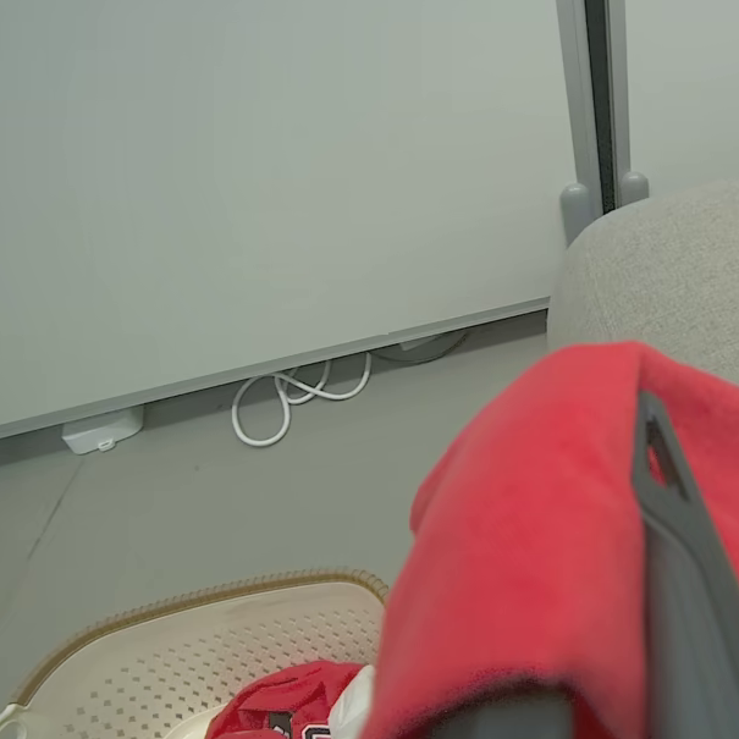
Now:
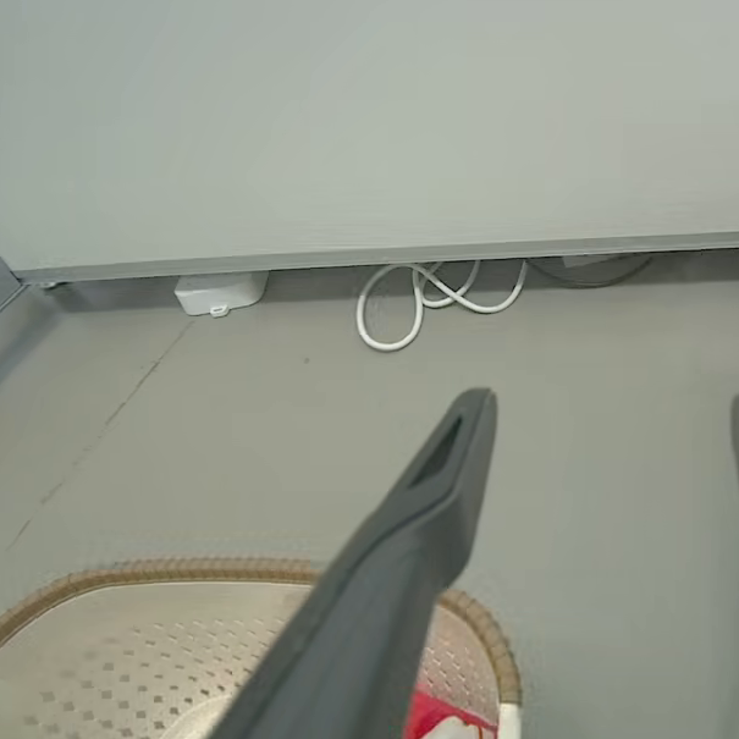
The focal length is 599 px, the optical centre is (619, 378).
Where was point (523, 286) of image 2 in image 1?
[370, 372]
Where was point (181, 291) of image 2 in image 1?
[67, 436]
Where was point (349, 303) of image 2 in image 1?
[224, 415]
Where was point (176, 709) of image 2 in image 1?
[159, 733]
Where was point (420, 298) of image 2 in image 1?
[285, 399]
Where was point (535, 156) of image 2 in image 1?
[357, 277]
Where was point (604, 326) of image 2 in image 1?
[439, 391]
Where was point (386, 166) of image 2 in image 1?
[238, 304]
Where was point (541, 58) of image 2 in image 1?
[346, 211]
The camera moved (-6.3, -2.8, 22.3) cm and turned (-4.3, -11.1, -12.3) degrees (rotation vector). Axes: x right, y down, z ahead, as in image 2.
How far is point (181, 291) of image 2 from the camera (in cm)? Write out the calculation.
In image 1: (67, 436)
Lens distortion: too large to triangulate
Depth ~ 70.6 cm
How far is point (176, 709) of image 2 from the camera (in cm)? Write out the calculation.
In image 1: (159, 733)
Lens distortion: too large to triangulate
Depth ~ 37.4 cm
